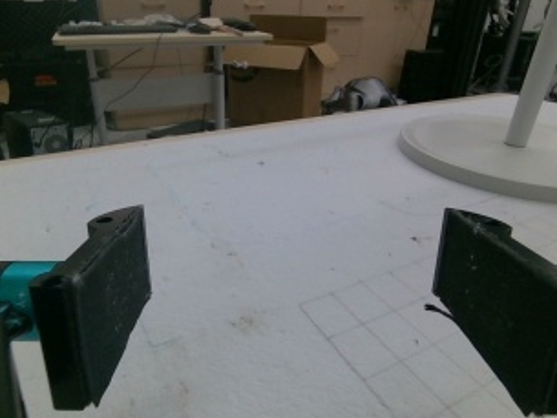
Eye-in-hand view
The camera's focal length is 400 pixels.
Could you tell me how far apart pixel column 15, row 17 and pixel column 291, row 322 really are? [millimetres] 2831
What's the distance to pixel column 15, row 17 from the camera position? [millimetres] 2222
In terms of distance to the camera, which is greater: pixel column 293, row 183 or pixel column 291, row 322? pixel column 293, row 183
